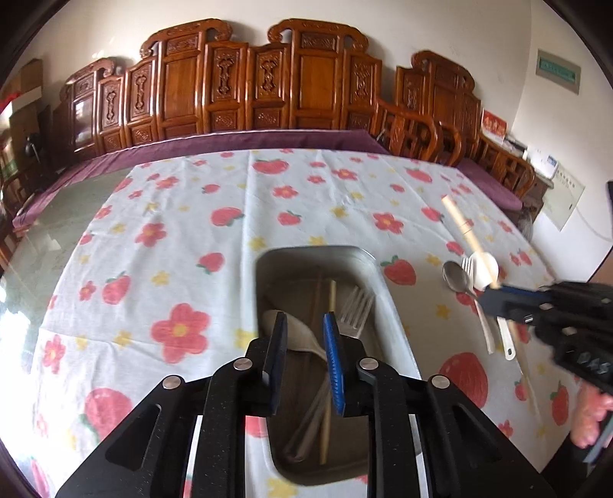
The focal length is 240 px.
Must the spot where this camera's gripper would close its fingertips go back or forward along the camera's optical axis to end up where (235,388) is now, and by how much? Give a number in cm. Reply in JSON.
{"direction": "back", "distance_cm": 6.4}

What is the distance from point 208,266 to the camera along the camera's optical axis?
0.916ft

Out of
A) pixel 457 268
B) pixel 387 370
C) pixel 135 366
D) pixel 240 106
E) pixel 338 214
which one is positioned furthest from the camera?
pixel 240 106

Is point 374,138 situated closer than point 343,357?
No

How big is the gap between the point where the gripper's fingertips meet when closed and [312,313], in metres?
0.118

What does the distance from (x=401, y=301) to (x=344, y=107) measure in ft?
3.741

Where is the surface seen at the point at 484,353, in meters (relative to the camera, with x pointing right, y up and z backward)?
(0.227, -0.117, -0.218)

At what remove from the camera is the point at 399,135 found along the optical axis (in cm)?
87.3

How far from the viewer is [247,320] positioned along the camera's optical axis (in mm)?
234

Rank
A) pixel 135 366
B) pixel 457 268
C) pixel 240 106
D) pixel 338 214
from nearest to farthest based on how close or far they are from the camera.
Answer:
pixel 135 366, pixel 457 268, pixel 338 214, pixel 240 106

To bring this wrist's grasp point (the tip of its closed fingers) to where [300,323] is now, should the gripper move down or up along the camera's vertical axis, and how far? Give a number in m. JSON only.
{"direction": "down", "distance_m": 0.024}

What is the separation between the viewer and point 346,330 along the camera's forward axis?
234mm

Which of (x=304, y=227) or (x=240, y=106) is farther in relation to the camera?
(x=240, y=106)

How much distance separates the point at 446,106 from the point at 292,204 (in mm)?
1411

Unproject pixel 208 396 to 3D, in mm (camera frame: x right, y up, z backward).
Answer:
(-31, -43, -61)

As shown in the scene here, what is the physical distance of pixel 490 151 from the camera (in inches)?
41.37

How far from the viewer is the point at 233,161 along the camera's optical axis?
492 millimetres

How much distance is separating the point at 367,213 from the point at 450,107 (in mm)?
1365

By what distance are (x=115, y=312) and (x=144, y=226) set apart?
6.49 inches

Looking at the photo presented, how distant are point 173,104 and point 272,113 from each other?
537mm

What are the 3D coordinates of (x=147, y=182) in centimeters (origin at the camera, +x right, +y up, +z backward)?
(-35.3, 17.4, -41.8)

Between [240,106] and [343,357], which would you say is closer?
[343,357]

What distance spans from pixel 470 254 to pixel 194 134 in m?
1.257

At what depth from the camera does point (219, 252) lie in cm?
29.6

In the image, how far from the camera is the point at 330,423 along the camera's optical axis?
0.169 metres

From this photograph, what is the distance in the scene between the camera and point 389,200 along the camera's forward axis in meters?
0.428

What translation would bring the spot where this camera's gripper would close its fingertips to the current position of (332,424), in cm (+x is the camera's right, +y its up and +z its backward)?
(2.3, -10.8, -3.9)
